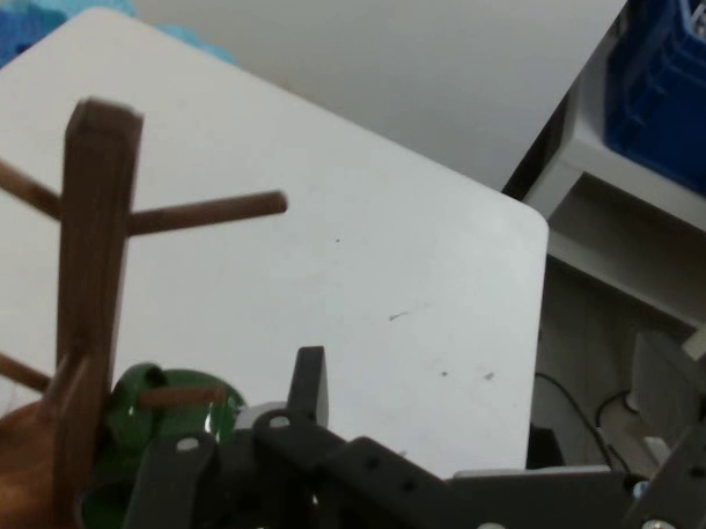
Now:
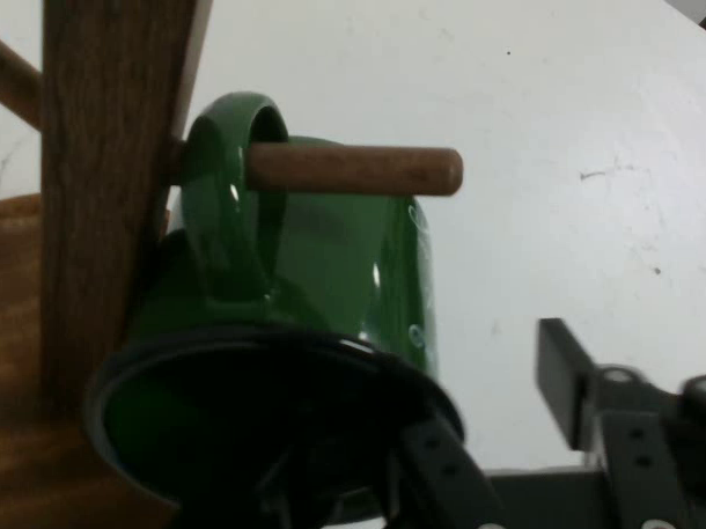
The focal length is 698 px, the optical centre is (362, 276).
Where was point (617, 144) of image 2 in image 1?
[417, 289]
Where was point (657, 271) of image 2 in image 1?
[444, 373]
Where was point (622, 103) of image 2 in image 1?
[422, 258]
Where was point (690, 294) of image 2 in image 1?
[468, 386]
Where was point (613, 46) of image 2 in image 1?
[417, 217]
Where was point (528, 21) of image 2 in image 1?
[352, 212]
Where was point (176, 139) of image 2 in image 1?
[108, 393]
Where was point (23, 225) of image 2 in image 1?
[33, 418]
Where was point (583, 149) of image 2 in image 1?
[393, 298]
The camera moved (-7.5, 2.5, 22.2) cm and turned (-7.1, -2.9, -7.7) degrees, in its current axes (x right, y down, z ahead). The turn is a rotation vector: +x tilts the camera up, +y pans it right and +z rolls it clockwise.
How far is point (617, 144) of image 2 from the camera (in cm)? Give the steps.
In image 1: (417, 289)
Lens distortion: small
Without the rotation = (417, 289) rotated by (7.1, 2.9, 7.7) degrees = (457, 212)
Parallax in x = 457 − 617 = -160 px
Pixels from centre = 457 − 362 = 95 px
Depth = (focal length × move right − pixels from centre × move ahead) / parallax = (698 × (-7.5) − 95 × 22.2) / (-160) = (-5235 − 2109) / (-160) = -7344 / (-160) = 45.9 cm
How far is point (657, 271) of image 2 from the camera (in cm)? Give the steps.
In image 1: (444, 373)
Lens distortion: small
Without the rotation = (444, 373) rotated by (7.1, 2.9, 7.7) degrees = (471, 299)
Parallax in x = 471 − 657 = -186 px
Pixels from centre = 471 − 362 = 109 px
Depth = (focal length × move right − pixels from centre × move ahead) / parallax = (698 × (-7.5) − 109 × 22.2) / (-186) = (-5235 − 2419.8) / (-186) = -7654.8 / (-186) = 41.2 cm
